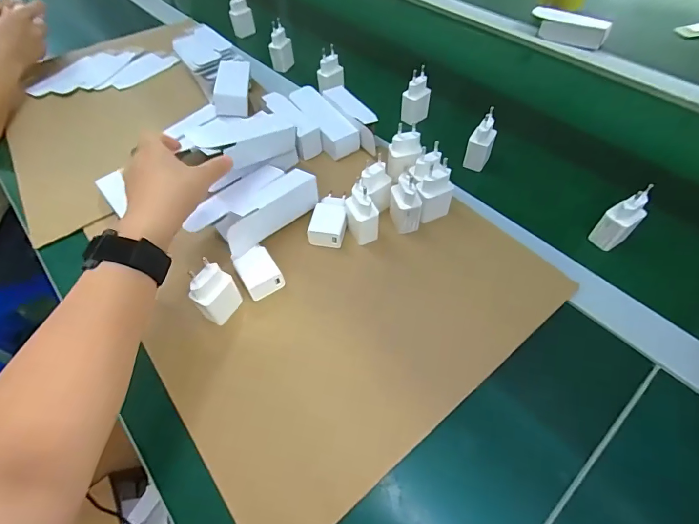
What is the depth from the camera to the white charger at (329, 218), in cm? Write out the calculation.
Opposite edges: (329, 194), (329, 247)
Actual size across the view ≈ 6.5 cm
Apparent size = 247 - 194 = 53 px
Focal length ≈ 380 px
Distance from the camera = focal length · actual size / apparent size = 380 · 6.5 / 53 = 46.6 cm
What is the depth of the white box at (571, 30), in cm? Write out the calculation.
Opposite edges: (531, 13), (610, 31)
Actual size across the view ≈ 15.0 cm
Apparent size = √((610 - 531)² + (31 - 13)²) = 81 px
Distance from the camera = focal length · actual size / apparent size = 380 · 15.0 / 81 = 70.4 cm
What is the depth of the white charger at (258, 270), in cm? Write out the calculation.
Opposite edges: (247, 251), (271, 294)
Actual size across the view ≈ 5.4 cm
Apparent size = √((271 - 247)² + (294 - 251)²) = 49 px
Distance from the camera = focal length · actual size / apparent size = 380 · 5.4 / 49 = 41.9 cm
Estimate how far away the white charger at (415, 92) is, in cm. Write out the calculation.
Opposite edges: (421, 65), (416, 125)
Actual size across the view ≈ 9.2 cm
Apparent size = √((421 - 416)² + (125 - 65)²) = 60 px
Distance from the camera = focal length · actual size / apparent size = 380 · 9.2 / 60 = 58.3 cm
